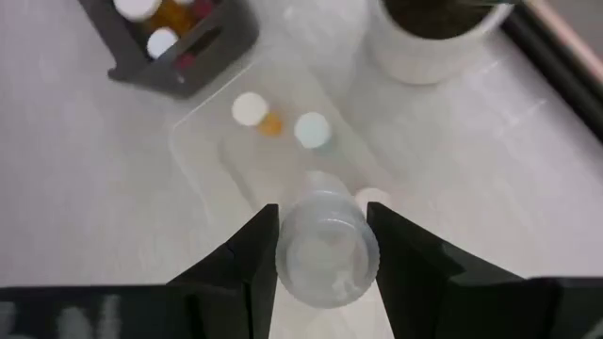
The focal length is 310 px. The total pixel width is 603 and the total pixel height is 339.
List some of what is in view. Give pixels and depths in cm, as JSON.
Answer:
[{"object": "pale translucent medicine bottle", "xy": [325, 249], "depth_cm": 8.8}]

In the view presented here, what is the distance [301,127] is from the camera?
23.9cm

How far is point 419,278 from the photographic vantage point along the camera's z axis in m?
0.068

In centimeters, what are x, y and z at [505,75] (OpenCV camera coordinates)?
(18.1, -8.1, 26.9)

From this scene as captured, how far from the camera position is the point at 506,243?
0.255 m

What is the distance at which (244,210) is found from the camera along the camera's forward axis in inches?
12.15

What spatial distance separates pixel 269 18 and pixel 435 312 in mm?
327

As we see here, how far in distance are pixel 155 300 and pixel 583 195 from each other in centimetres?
32.4

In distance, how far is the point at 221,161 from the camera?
1.048ft

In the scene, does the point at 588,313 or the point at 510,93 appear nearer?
the point at 588,313

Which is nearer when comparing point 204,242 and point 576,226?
point 576,226

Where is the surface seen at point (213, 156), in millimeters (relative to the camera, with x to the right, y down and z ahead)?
(-90, -12, 322)

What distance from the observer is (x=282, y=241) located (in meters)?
0.089

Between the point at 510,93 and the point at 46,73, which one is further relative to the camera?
the point at 46,73

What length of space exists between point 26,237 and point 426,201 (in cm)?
45.1

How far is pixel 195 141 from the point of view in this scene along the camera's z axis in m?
0.328

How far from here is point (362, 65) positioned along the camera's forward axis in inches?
11.71

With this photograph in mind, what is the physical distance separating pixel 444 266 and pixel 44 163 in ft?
1.503
